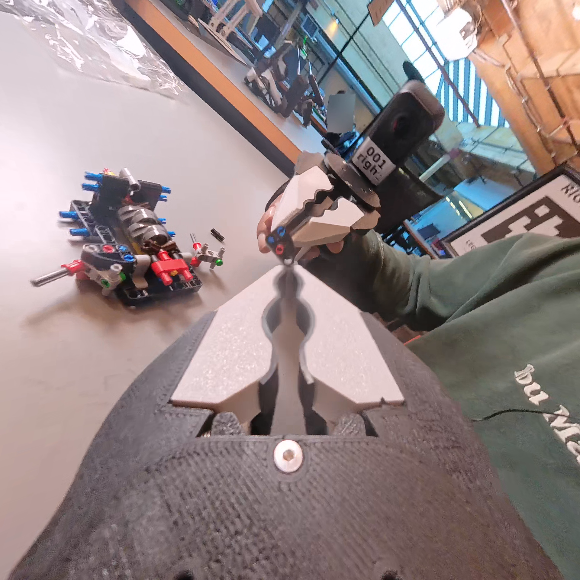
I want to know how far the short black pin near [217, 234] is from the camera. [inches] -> 10.2 in
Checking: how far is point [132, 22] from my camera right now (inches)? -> 18.9 in
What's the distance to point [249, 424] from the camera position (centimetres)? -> 16.2 cm
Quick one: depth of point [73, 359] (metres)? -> 0.122 m
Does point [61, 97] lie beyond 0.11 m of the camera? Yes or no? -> Yes
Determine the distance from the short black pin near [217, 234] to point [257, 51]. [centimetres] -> 614.2 cm
